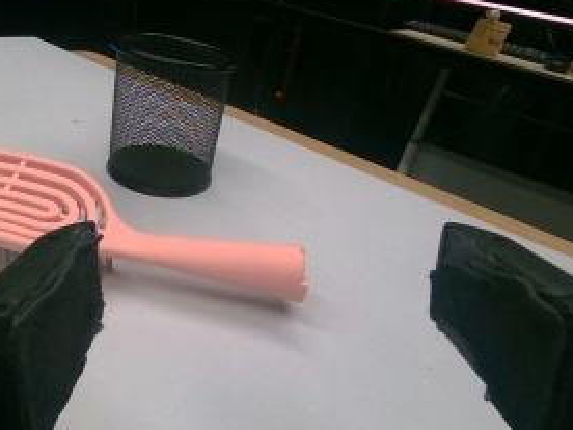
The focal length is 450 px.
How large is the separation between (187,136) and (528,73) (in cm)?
95.5

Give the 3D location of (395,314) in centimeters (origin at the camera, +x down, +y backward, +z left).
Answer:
(5.9, -27.5, -6.3)

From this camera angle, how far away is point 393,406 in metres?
0.213

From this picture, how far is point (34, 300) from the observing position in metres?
0.061

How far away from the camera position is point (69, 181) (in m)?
0.232

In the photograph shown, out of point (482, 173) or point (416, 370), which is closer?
point (416, 370)

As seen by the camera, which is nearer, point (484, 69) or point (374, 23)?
point (484, 69)

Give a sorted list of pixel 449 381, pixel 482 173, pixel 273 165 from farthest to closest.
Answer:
1. pixel 482 173
2. pixel 273 165
3. pixel 449 381

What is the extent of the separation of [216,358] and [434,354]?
0.121 m

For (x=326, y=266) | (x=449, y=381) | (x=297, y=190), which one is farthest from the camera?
(x=297, y=190)

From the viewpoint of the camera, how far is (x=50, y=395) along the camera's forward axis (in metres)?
0.065

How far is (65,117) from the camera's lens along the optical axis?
40.5cm

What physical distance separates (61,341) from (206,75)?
24.8 cm

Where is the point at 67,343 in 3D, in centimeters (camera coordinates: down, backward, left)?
(2.2, -7.2, 3.7)

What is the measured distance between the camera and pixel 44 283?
66 mm

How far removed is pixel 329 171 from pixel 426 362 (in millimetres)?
244

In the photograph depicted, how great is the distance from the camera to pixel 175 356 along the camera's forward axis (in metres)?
0.201

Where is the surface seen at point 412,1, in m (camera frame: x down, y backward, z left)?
(-0.695, -1.530, -0.401)

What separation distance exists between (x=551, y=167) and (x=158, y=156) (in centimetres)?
161.8

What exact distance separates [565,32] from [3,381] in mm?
1708

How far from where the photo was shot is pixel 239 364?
0.208 metres

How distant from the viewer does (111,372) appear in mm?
182

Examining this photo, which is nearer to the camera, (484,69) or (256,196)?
(256,196)
